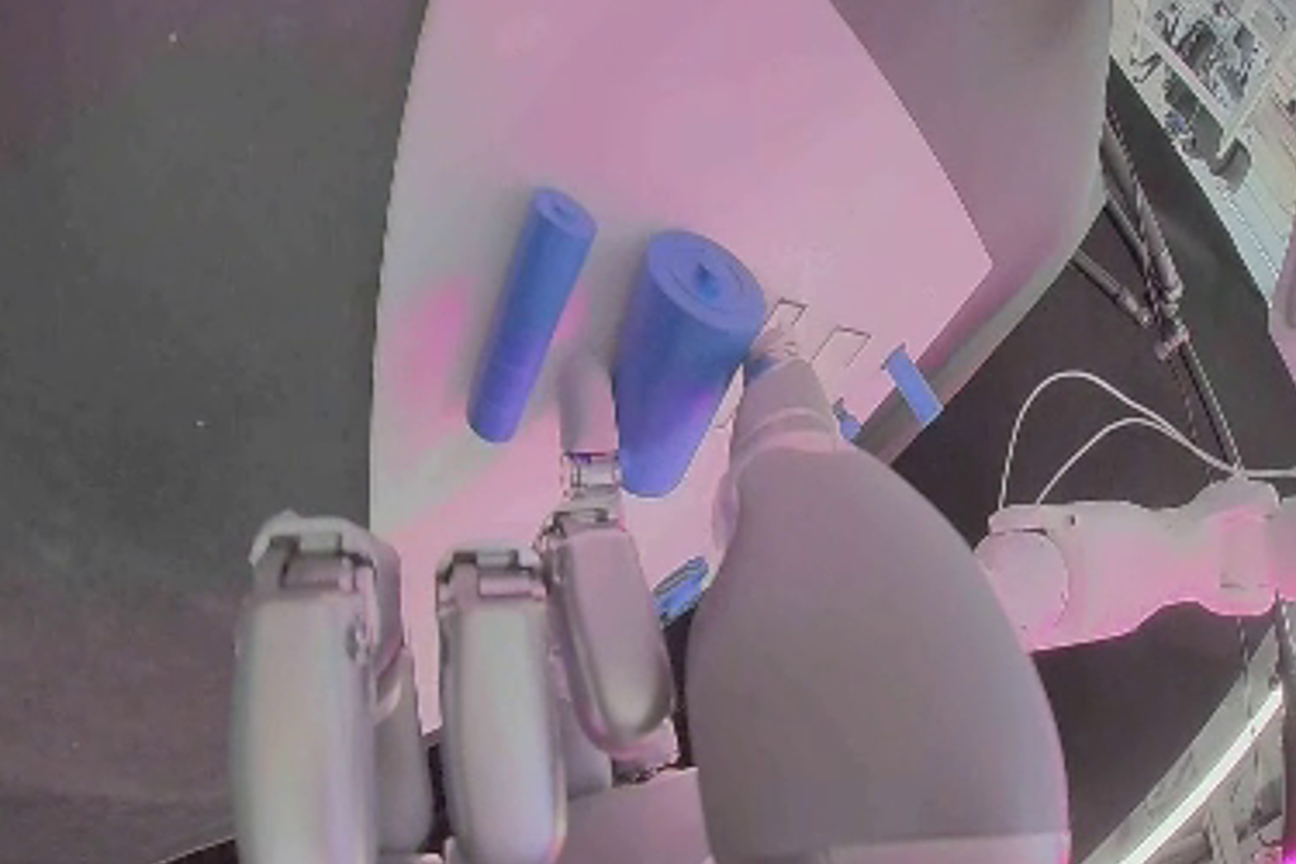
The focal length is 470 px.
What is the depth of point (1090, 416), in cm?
57.2
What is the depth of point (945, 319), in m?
0.32
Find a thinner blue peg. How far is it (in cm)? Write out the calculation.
Pixel: (527, 312)
Opposite edges: (489, 440), (569, 198)
Apparent size = sqrt((569 - 489)^2 + (440 - 198)^2) = 255 px
True size ≈ 4.9 cm
Distance from the camera = focal length * true size / apparent size = 470 * 4.9 / 255 = 9.0 cm
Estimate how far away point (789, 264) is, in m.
0.15
